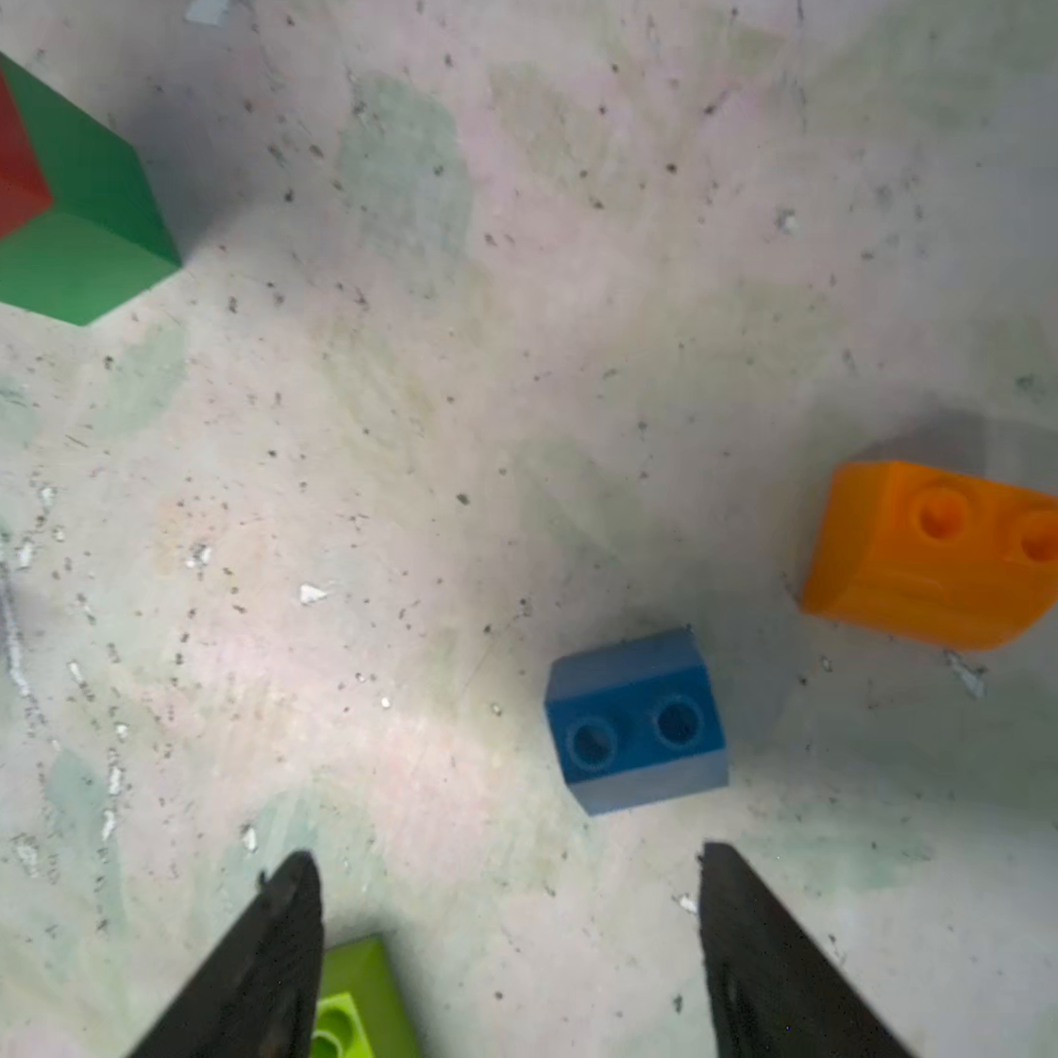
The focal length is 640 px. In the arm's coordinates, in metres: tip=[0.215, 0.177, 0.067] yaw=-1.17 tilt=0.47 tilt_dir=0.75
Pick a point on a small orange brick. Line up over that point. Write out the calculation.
Small orange brick: pixel (941, 554)
Going straight down, the gripper lands at: (540, 734)
Gap right in the image ≈ 0.072 m
Gap up in the image ≈ 0.044 m
Image right, in the arm's axes = (cos(yaw), sin(yaw)) = (cos(-1.17), sin(-1.17)) = (0.390, -0.921)
Image up, in the arm's axes = (-sin(yaw), cos(yaw)) = (0.921, 0.390)
Move = gap right * image right + gap up * image up = 0.072 * (0.390, -0.921) + 0.044 * (0.921, 0.390) = (0.069, -0.049) m
Target = tip + move = (0.215, 0.177) + (0.069, -0.049) = (0.284, 0.128) m
Length of the move = sqrt(0.069^2 + (-0.049)^2) = 0.085 m
Lined up to begin with (within 0.02 m)? 0.085 >= 0.02, so no
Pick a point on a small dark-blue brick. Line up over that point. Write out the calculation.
Small dark-blue brick: pixel (638, 723)
Going straight down, the gripper lands at: (540, 734)
Gap right in the image ≈ 0.022 m
Gap up in the image ≈ 0.013 m
Image right, in the arm's axes = (cos(yaw), sin(yaw)) = (cos(-1.17), sin(-1.17)) = (0.390, -0.921)
Image up, in the arm's axes = (-sin(yaw), cos(yaw)) = (0.921, 0.390)
Move = gap right * image right + gap up * image up = 0.022 * (0.390, -0.921) + 0.013 * (0.921, 0.390) = (0.021, -0.015) m
Target = tip + move = (0.215, 0.177) + (0.021, -0.015) = (0.236, 0.162) m
Length of the move = sqrt(0.021^2 + (-0.015)^2) = 0.026 m
Lined up to begin with (within 0.02 m)? 0.026 >= 0.02, so no
